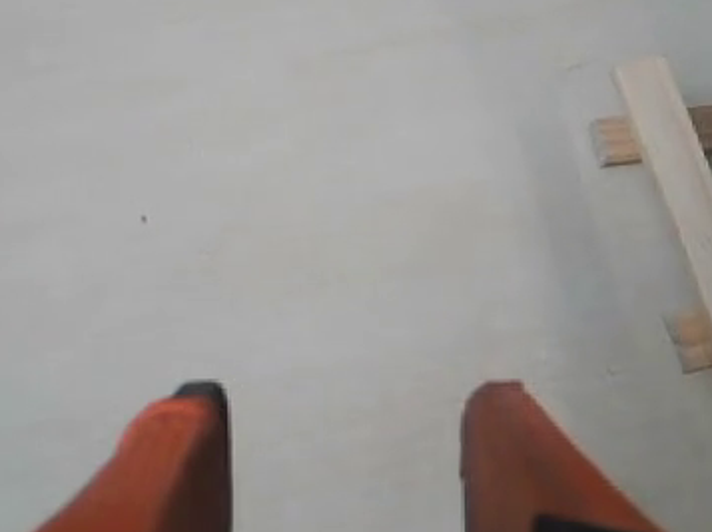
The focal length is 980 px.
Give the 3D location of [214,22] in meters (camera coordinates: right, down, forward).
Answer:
(-0.054, -0.093, 0.369)

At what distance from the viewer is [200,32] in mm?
366

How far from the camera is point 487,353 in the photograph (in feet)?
1.154

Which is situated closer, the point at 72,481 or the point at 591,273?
the point at 72,481

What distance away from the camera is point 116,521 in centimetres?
8.5

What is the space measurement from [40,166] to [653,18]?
25.3 cm

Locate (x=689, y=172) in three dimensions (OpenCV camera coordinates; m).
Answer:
(0.115, -0.032, 0.339)

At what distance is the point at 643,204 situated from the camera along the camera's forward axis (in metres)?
0.381

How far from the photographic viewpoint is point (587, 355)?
0.358 metres

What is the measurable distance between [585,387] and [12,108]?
0.226 meters

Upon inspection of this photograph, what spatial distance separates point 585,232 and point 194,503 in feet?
0.967

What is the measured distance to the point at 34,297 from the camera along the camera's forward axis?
12.91 inches

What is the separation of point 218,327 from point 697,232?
0.540ft

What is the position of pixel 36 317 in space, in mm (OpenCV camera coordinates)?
(-105, 17, 326)

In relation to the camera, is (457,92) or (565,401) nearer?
(565,401)

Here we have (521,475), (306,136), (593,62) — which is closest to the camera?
(521,475)

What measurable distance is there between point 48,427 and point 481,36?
21.8cm

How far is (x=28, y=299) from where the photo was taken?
12.88 inches

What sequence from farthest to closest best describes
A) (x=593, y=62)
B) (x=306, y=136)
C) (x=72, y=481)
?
(x=593, y=62) → (x=306, y=136) → (x=72, y=481)

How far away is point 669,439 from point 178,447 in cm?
29.0

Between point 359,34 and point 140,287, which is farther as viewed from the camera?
point 359,34

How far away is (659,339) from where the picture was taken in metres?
0.365

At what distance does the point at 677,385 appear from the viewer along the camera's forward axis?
0.362 m
